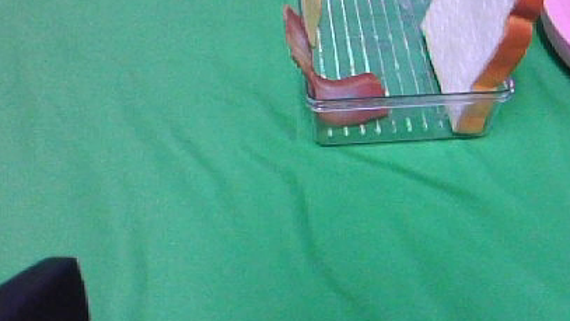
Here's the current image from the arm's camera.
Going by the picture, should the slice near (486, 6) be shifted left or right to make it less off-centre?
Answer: Left.
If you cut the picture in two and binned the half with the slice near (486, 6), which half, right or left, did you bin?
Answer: Right.
